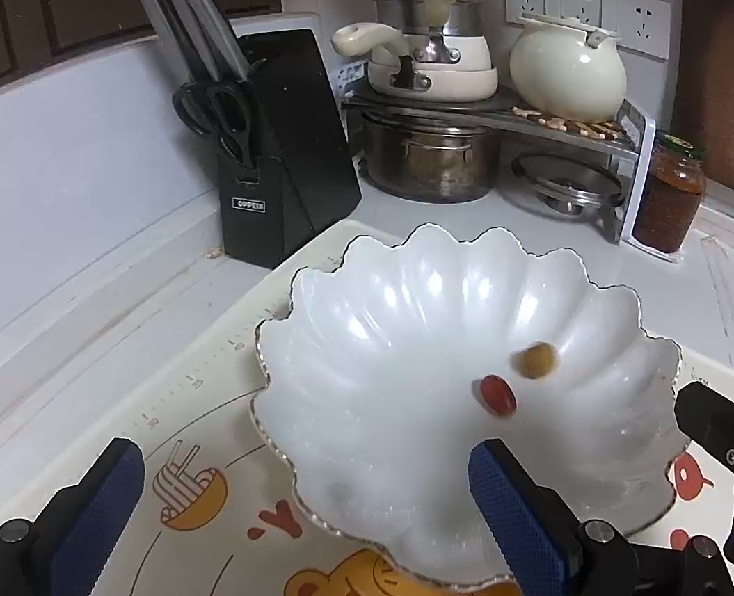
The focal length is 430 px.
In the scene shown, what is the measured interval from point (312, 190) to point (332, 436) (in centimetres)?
26.3

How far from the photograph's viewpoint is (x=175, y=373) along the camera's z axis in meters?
0.322

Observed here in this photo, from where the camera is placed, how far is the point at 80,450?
0.256 meters

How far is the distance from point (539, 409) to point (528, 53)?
1.380 ft

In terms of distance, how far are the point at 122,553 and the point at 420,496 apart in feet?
0.627

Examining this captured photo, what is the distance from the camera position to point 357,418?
281 millimetres

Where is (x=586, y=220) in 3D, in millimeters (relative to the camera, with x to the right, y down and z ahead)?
(311, -110, 540)

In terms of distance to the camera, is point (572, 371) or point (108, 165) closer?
point (572, 371)

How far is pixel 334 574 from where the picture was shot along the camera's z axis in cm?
20.4

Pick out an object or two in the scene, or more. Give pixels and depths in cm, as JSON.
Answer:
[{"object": "cartoon bear mat", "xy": [241, 581], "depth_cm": 19.6}]

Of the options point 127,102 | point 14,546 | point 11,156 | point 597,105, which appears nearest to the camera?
point 14,546

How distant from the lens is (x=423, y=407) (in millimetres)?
291

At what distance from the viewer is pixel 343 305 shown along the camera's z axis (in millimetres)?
322

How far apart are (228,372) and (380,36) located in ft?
1.118

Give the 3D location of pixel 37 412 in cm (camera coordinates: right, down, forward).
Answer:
(-28.1, 9.7, 27.9)

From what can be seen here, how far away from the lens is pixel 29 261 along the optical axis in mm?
284

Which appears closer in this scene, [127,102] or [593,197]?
[127,102]

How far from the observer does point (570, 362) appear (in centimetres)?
31.2
